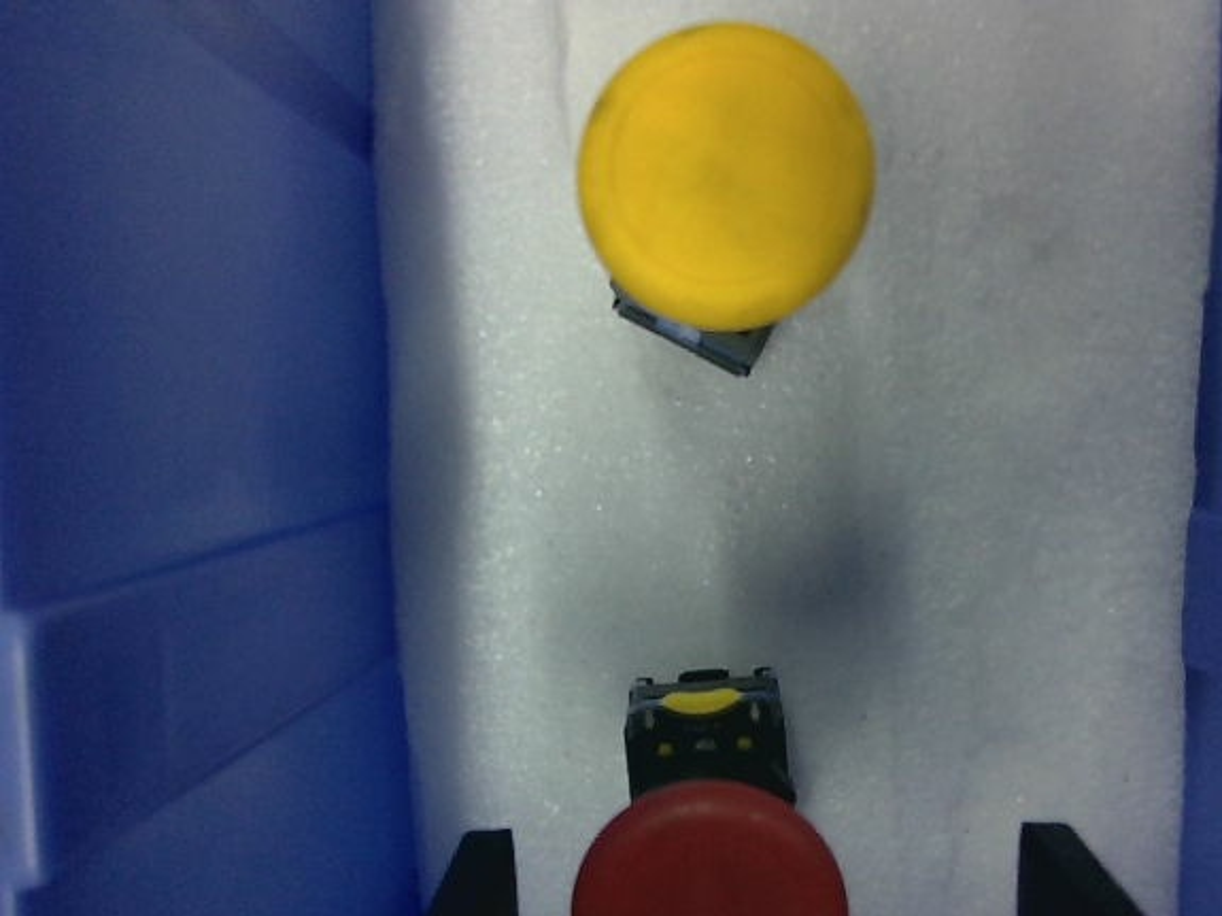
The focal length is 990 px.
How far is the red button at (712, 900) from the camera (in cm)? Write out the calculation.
Physical size ~ 3.7 cm
Endpoints: (574, 900), (844, 900)
Size in pixels = 844 - 574 = 270 px
Depth = focal length * physical size / size in pixels = 990 * 3.7 / 270 = 13.6 cm
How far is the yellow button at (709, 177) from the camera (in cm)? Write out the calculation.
Physical size ~ 3.8 cm
Endpoints: (579, 177), (872, 177)
Size in pixels = 872 - 579 = 293 px
Depth = focal length * physical size / size in pixels = 990 * 3.8 / 293 = 12.8 cm
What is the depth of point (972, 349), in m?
0.205
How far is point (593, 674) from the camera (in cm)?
21.1
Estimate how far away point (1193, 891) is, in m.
0.209
